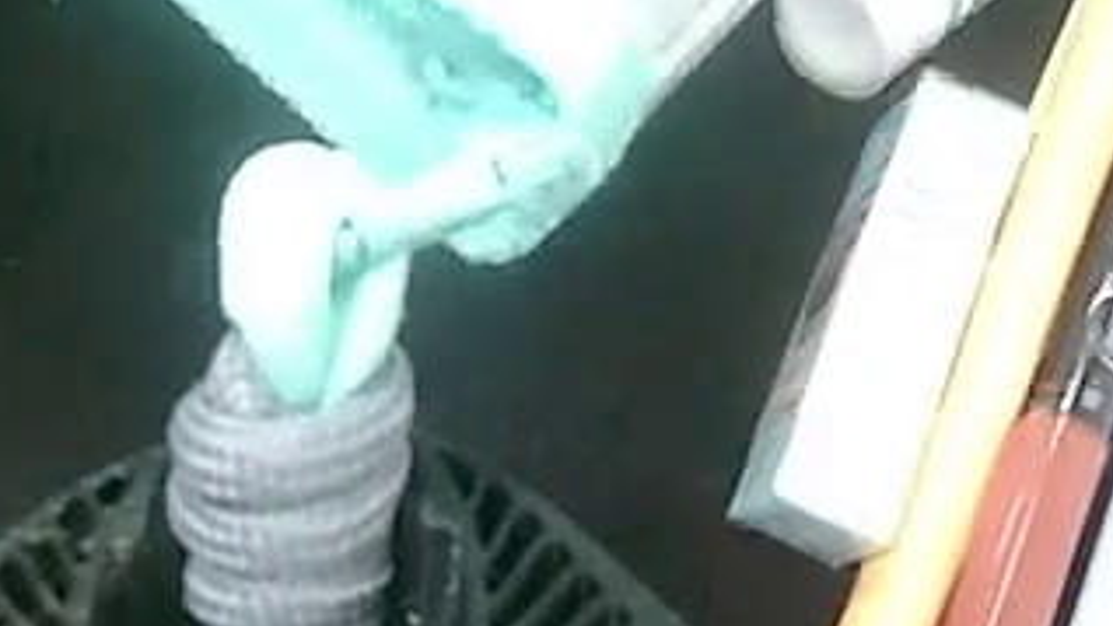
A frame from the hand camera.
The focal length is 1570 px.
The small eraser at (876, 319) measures 2 cm across.
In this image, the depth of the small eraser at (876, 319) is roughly 19 cm.
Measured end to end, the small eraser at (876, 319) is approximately 6 cm.
